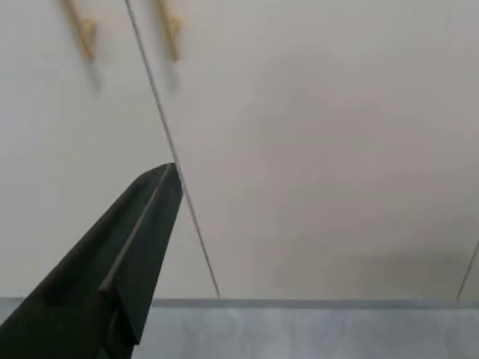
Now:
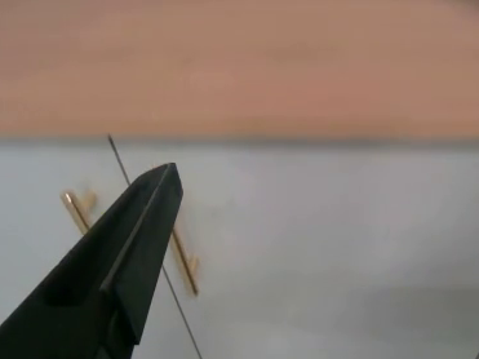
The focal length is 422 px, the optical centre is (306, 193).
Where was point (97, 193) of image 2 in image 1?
out of view
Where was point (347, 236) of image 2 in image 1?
out of view
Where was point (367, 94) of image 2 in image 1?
out of view
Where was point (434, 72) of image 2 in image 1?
out of view
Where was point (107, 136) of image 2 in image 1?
out of view
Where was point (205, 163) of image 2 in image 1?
out of view
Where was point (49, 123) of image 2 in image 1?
out of view
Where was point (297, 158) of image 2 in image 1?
out of view
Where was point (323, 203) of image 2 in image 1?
out of view
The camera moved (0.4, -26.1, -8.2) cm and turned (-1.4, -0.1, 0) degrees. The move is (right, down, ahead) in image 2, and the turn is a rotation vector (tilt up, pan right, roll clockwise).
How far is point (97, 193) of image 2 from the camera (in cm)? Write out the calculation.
Match in image 1: out of view, so can't triangulate
Estimated depth ≈ 38.1 cm
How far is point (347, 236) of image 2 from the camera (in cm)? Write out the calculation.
Match in image 1: out of view, so can't triangulate
Estimated depth ≈ 42.4 cm
